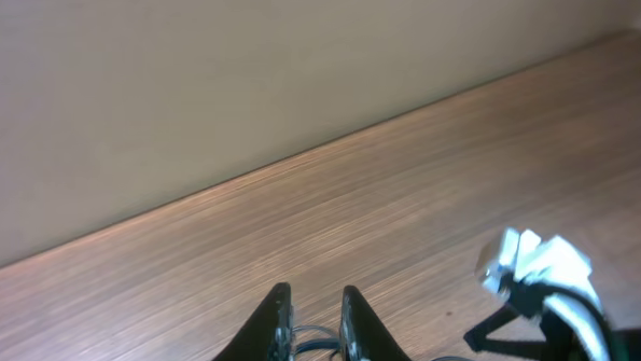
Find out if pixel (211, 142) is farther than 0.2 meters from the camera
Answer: yep
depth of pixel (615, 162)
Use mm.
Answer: 541 millimeters
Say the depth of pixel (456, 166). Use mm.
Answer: 542 millimeters
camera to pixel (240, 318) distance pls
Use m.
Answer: 0.421 meters
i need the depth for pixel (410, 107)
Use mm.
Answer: 613 millimeters
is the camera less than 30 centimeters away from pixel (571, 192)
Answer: nope
